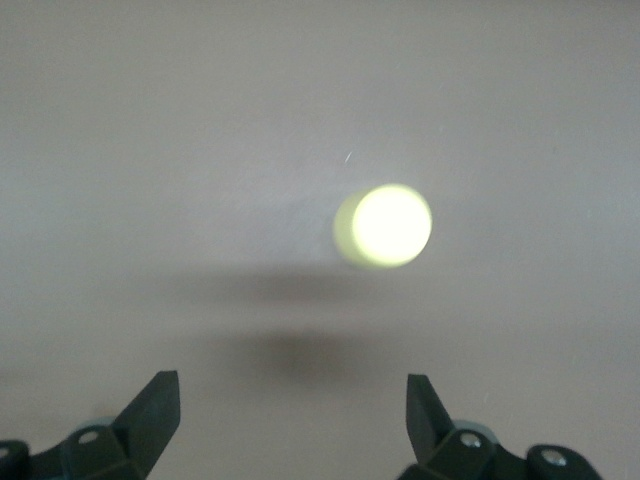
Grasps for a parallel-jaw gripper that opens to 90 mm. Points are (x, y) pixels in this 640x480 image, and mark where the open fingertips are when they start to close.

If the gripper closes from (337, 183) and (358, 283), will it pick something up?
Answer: No

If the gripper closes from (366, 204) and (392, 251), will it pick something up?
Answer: No

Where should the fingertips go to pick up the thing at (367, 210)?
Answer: [[374, 177], [391, 277]]

